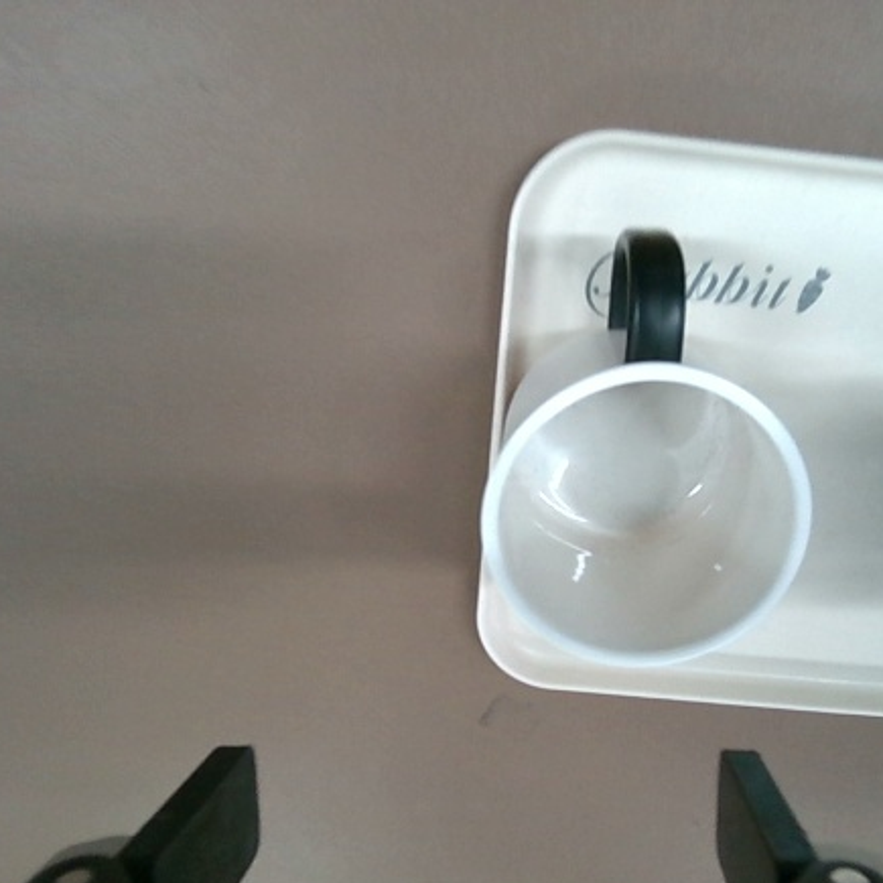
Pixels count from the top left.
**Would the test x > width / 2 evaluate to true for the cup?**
yes

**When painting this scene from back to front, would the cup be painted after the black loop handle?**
no

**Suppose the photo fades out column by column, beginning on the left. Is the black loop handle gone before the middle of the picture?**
no

